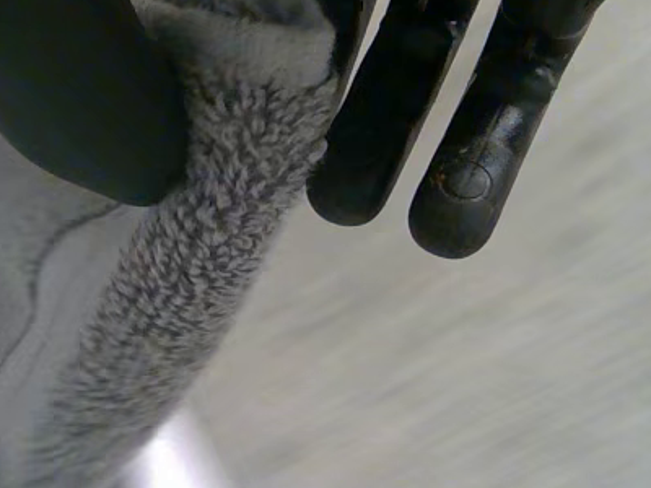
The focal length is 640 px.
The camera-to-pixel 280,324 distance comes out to 23.3 inches.
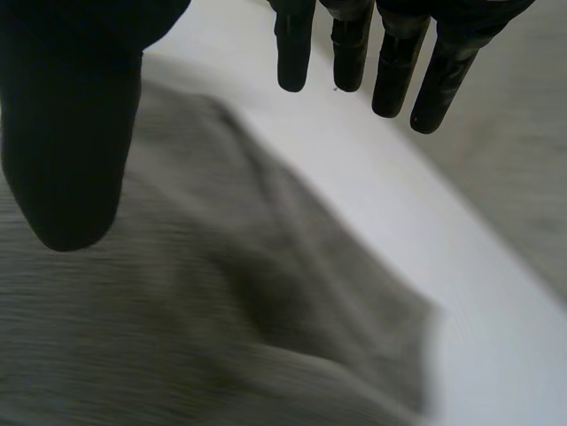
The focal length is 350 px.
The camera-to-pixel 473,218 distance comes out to 24.6 inches.
